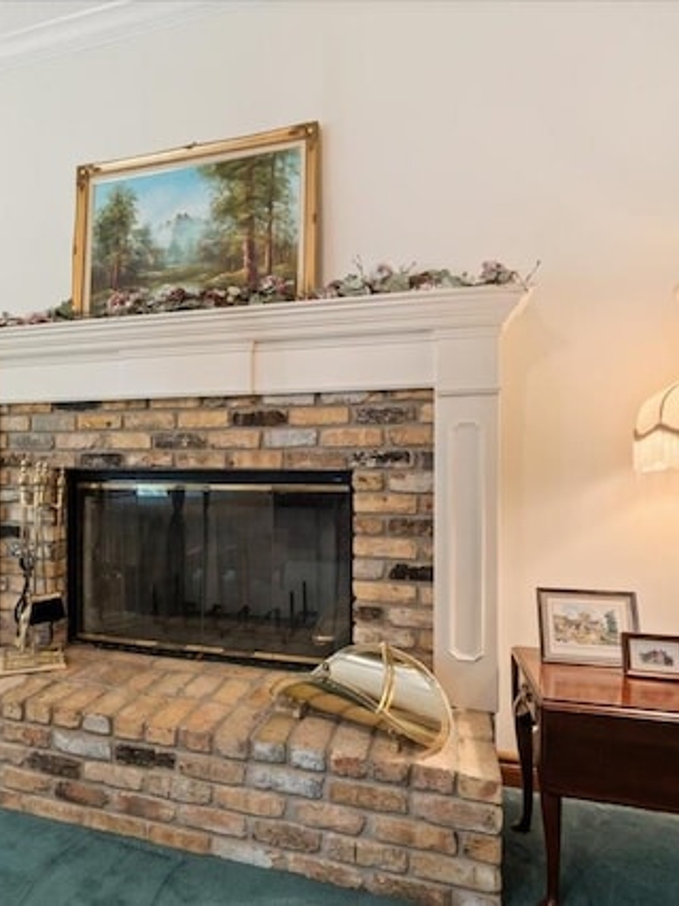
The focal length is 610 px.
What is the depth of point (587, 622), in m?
1.794
